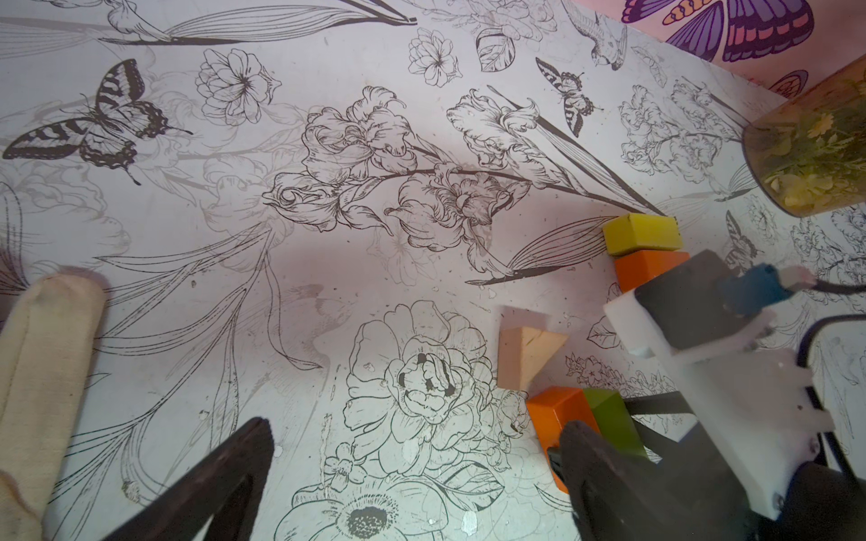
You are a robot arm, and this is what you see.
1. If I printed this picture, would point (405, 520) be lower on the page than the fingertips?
Yes.
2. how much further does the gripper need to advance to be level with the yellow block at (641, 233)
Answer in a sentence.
Only counting the approach direction, the yellow block at (641, 233) is forward of the fingertip plane by 19.3 centimetres.
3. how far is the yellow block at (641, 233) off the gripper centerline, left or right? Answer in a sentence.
Measured sideways from the fingers, the position of the yellow block at (641, 233) is 20.0 centimetres right.
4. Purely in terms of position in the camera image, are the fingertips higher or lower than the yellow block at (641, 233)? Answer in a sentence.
The fingertips are lower in the camera image.
